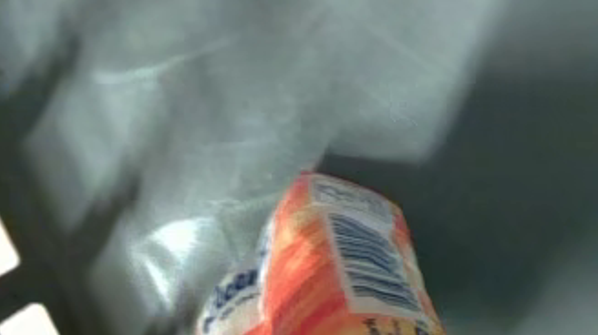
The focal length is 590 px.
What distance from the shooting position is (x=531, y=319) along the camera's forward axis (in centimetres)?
13.4

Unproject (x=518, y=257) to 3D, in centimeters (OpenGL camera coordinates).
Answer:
(5.1, -2.1, -13.2)

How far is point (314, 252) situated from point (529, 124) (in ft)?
0.190

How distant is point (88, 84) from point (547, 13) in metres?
0.107

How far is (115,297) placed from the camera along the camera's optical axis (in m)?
0.159

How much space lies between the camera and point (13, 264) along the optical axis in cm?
15.0

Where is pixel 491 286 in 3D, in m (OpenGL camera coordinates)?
(0.045, -0.028, -0.135)

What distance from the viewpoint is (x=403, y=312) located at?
0.291 feet

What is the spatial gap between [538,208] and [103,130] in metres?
0.105

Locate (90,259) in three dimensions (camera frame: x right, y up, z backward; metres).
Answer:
(-0.053, -0.024, -0.158)

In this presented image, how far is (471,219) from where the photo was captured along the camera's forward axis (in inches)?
5.23

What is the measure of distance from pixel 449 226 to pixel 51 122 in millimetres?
100

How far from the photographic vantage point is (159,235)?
6.03 inches

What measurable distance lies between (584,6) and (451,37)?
28mm

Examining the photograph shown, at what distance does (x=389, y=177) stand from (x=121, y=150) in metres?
0.066

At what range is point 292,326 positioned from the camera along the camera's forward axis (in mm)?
90

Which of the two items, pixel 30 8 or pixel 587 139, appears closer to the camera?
pixel 587 139

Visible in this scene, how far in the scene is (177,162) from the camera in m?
0.148

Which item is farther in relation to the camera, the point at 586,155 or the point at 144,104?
the point at 144,104

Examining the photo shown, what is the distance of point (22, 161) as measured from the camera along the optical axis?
0.157m

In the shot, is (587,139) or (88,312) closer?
(587,139)
